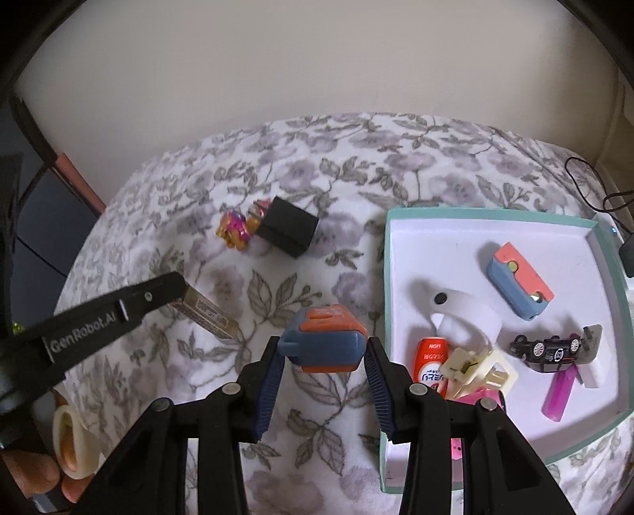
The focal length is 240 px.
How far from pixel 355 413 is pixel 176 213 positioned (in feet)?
1.291

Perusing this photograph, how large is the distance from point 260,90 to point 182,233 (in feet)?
1.115

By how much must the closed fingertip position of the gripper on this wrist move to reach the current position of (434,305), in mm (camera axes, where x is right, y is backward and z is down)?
(75, -23, -19)

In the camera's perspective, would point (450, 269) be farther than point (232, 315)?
No

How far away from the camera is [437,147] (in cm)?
28.1

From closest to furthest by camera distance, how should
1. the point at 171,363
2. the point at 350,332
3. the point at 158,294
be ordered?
the point at 350,332 < the point at 158,294 < the point at 171,363

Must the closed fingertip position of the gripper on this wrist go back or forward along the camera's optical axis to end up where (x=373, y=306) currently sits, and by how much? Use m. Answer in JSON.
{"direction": "forward", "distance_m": 0.074}

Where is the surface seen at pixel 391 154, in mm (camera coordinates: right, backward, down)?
(94, -291, -170)

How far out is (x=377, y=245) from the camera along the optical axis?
0.754 ft

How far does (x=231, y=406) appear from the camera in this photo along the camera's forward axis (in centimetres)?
6.9

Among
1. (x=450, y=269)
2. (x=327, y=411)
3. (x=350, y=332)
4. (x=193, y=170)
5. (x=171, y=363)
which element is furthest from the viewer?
(x=193, y=170)

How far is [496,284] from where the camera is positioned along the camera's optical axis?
17.3cm

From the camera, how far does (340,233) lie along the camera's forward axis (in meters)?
0.246

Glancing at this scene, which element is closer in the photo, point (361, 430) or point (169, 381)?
point (361, 430)

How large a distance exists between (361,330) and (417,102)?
433 mm

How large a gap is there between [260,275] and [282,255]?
0.031 metres

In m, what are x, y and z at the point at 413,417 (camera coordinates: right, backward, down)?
(0.030, -0.067, 0.046)

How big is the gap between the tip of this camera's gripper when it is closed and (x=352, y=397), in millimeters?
73

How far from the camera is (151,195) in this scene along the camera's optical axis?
432 millimetres

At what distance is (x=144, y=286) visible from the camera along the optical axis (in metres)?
0.111

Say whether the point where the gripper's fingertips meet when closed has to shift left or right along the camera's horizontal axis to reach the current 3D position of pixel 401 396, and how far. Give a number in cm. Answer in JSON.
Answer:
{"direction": "right", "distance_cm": 2.7}

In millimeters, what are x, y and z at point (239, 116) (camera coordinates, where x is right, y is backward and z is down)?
(-187, -443, -372)

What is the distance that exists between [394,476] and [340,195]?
28.1cm

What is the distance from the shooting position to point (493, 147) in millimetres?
261

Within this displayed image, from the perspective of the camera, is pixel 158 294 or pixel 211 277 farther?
pixel 211 277

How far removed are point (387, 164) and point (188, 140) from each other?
572mm

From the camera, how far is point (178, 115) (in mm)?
457
